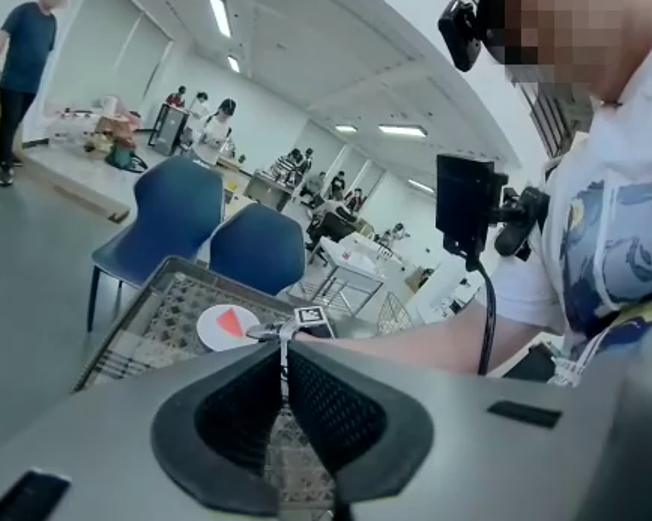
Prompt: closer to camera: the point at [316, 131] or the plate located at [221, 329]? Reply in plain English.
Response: The plate located at [221, 329] is closest.

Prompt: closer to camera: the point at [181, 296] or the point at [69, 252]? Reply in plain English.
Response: The point at [181, 296] is closest.

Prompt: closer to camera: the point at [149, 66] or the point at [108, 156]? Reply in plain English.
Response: The point at [108, 156] is closest.

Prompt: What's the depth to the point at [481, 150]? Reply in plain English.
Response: About 9.2 ft from the camera.

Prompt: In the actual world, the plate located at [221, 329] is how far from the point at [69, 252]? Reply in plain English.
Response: It comes to 4.2 ft.

